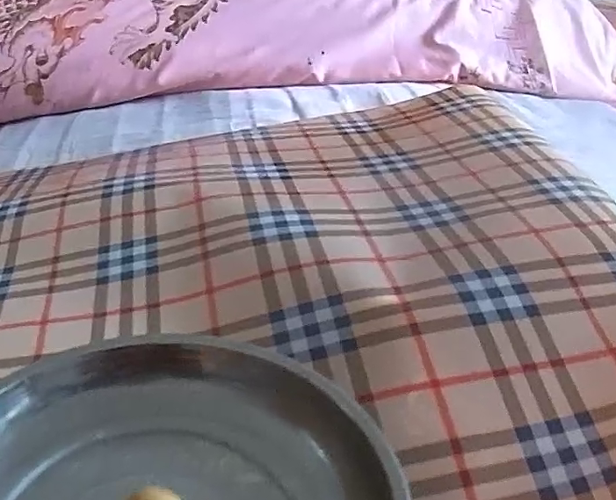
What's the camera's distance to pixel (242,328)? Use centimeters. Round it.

34

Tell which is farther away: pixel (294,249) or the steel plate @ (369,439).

pixel (294,249)

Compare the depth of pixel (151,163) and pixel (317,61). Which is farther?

pixel (317,61)

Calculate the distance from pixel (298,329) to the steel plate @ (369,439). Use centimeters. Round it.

9

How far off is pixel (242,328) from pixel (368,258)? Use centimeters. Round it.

9

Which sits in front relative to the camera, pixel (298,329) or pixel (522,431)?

pixel (522,431)

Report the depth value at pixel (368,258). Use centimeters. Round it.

38

